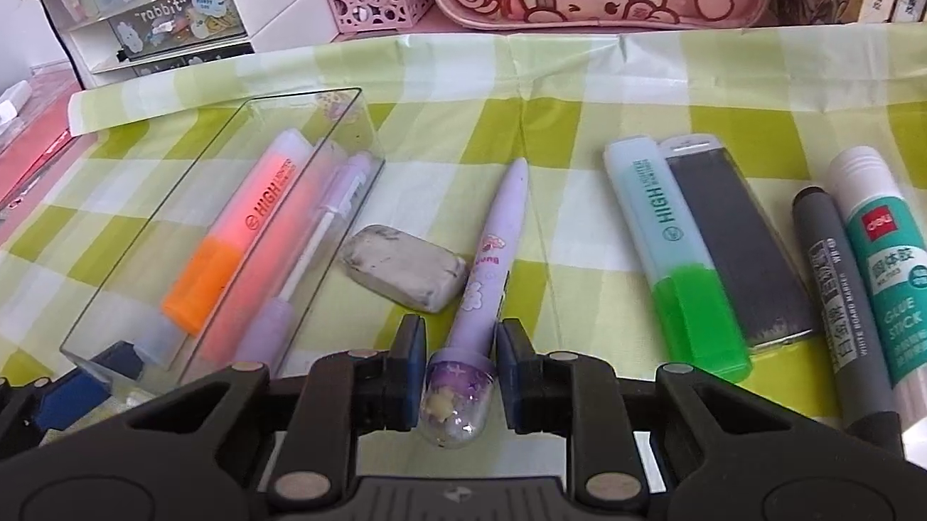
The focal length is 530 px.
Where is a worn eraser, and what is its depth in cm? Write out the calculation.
Location: (399, 264)
Opposite edges: (388, 299), (416, 236)
Apparent span = sqrt((416 - 388)**2 + (299 - 236)**2) = 69 px
True span ~ 2.7 cm
Distance from the camera = focal length * true span / apparent span = 530 * 2.7 / 69 = 20.7 cm
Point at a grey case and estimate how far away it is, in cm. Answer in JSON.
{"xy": [737, 239], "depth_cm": 17.8}
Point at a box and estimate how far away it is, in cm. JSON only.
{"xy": [306, 103], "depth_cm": 33.5}
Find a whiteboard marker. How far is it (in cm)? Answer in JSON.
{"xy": [844, 296], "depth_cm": 13.6}
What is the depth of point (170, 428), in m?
0.067
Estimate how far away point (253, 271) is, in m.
0.205
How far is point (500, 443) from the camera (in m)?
0.151
